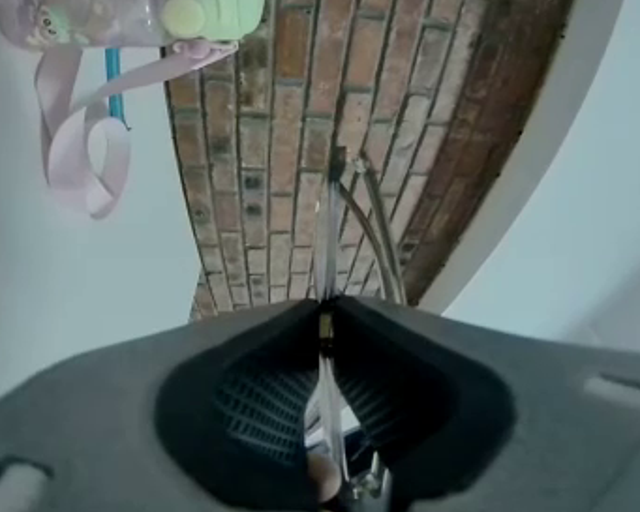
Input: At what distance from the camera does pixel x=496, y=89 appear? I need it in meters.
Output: 0.421 m
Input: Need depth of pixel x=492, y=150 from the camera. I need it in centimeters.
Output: 54.1 cm
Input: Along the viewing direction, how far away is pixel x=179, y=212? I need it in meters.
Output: 0.542 m
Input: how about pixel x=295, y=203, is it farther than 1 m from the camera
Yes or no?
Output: no
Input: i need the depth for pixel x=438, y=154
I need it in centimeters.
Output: 53.8 cm
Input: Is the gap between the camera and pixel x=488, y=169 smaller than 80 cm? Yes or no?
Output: yes
